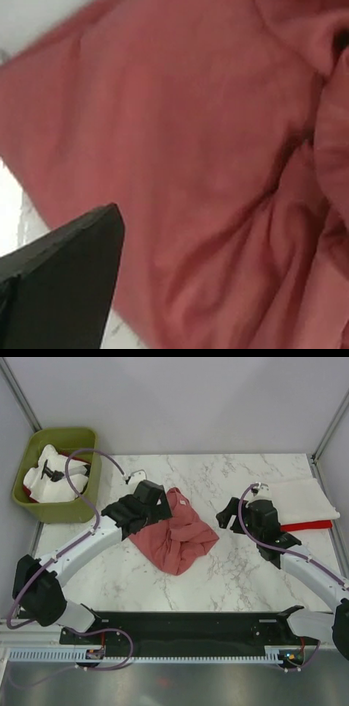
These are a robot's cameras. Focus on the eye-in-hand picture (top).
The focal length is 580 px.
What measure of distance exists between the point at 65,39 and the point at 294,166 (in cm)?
12.8

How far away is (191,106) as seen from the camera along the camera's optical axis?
276mm

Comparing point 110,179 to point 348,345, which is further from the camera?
point 348,345

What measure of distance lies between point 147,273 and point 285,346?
0.253 feet

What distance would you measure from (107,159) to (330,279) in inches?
4.74

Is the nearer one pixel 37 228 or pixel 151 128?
pixel 151 128

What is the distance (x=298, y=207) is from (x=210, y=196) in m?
0.045

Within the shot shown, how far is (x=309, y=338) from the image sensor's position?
27.5 cm

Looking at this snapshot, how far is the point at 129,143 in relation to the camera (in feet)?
0.926

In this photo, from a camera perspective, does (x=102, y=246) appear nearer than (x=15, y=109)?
Yes

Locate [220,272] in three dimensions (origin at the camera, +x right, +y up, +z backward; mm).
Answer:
(24, -50, -302)

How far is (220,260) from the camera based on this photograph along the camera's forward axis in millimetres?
303

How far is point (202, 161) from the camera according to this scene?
0.939 ft

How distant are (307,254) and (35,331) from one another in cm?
20.0

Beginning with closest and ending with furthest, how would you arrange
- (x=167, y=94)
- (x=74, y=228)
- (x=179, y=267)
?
(x=74, y=228) < (x=167, y=94) < (x=179, y=267)

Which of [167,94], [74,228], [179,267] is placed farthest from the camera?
[179,267]

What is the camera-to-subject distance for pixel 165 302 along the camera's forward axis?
0.307 metres

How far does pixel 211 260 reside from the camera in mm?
304

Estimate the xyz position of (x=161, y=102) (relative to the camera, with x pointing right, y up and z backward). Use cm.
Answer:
(-0.5, 3.4, -27.6)

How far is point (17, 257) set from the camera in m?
0.114

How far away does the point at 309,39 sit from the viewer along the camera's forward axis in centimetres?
24.3

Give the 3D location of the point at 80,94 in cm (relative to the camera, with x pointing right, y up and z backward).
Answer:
(-4.3, 3.8, -28.0)

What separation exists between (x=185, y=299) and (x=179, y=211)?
0.047 m
